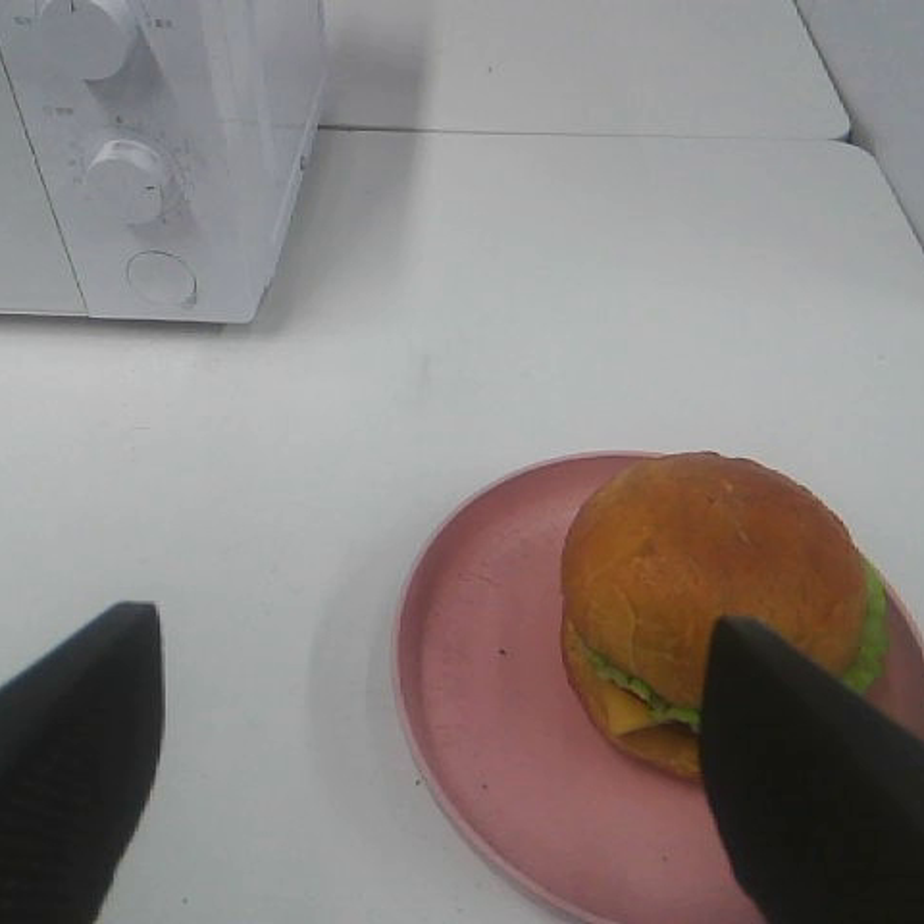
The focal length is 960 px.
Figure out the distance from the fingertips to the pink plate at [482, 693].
Around 27.1 centimeters to the pink plate at [482, 693].

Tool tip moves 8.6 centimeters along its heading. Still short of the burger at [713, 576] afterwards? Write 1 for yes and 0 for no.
1

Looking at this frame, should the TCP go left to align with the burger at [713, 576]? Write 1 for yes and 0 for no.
0

